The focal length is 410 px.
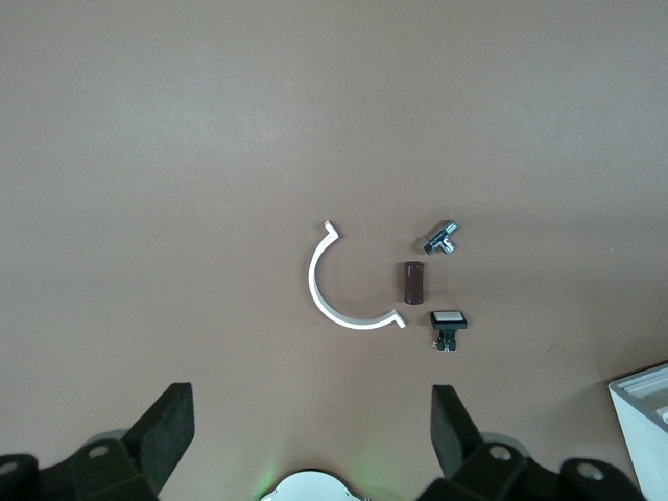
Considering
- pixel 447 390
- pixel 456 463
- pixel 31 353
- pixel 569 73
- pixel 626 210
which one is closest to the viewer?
pixel 456 463

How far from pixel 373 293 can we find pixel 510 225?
0.231 meters

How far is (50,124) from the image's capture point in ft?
1.943

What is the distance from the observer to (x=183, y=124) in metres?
0.587

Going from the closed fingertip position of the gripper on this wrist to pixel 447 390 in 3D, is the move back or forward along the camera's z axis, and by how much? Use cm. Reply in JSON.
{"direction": "back", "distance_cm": 2.3}

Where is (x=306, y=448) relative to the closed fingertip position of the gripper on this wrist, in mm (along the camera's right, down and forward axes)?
(-44, 275, 538)

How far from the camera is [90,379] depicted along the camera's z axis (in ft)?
2.252

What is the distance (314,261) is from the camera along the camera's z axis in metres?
0.607

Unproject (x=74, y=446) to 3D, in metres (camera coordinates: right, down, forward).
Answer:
(-0.470, 0.342, 0.718)

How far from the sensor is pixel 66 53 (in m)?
0.569

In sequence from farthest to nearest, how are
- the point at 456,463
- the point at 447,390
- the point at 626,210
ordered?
the point at 626,210
the point at 447,390
the point at 456,463

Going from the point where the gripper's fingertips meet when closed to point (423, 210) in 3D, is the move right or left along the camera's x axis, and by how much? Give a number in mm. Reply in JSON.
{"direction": "right", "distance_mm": 138}

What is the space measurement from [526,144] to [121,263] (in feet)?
2.100

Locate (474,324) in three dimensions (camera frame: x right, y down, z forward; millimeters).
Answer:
(218, 110, 641)

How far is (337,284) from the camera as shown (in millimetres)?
634

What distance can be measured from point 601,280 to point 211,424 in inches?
26.79

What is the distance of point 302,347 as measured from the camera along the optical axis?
65.9 centimetres

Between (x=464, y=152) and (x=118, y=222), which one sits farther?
(x=118, y=222)

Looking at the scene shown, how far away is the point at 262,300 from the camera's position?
64.4 centimetres

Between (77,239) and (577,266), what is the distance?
777 millimetres

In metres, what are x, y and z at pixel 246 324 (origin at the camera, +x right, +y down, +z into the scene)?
(-0.146, 0.112, 0.654)

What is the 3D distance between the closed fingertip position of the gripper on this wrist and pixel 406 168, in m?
0.479

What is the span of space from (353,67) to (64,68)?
0.413 m

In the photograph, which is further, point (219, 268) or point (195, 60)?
point (219, 268)

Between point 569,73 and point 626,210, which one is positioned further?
point 626,210

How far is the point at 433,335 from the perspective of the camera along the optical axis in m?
0.647

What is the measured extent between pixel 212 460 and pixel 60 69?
67.1 centimetres
